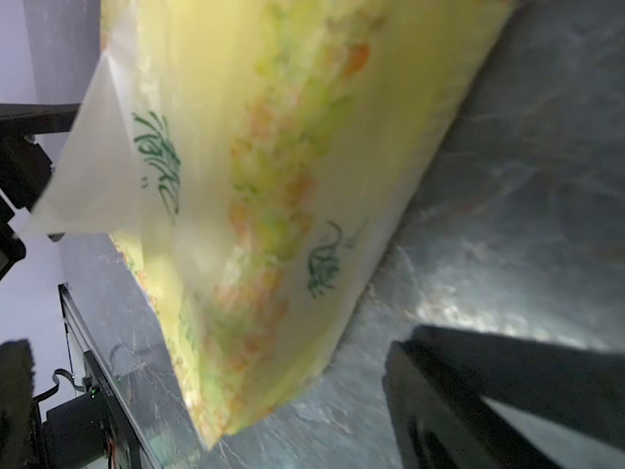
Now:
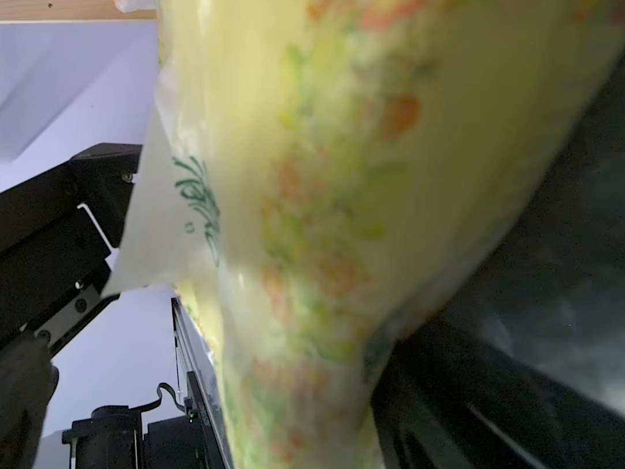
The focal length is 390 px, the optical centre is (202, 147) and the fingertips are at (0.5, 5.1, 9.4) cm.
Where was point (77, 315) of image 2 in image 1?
out of view
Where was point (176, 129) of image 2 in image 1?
[137, 85]
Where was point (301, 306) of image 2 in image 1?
[266, 226]
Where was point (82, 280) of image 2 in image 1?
out of view
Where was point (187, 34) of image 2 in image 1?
out of view
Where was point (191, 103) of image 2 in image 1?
[155, 59]
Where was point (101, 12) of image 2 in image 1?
out of view
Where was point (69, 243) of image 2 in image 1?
out of view
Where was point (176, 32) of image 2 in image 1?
out of view
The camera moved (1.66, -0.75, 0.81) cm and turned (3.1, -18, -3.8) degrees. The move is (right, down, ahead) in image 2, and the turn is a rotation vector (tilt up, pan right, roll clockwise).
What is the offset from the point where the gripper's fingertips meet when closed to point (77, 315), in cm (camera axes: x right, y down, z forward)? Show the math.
Match in image 1: out of view, so can't triangulate
Depth ≈ 17.0 cm
Right of the camera ≈ -5.5 cm
Down from the camera ≈ 6.8 cm
Offset = (right, down, depth) - fingertips = (-5.5, 6.8, 17.0) - (0.5, 5.1, 9.4) = (-6.0, 1.7, 7.6) cm
Between the fingers? no
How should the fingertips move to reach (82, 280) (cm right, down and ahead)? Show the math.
Match in image 1: out of view, so can't triangulate
Depth ≈ 17.7 cm
Right of the camera ≈ -5.5 cm
Down from the camera ≈ 5.6 cm
Offset = (right, down, depth) - fingertips = (-5.5, 5.6, 17.7) - (0.5, 5.1, 9.4) = (-6.0, 0.5, 8.3) cm
Between the fingers? no
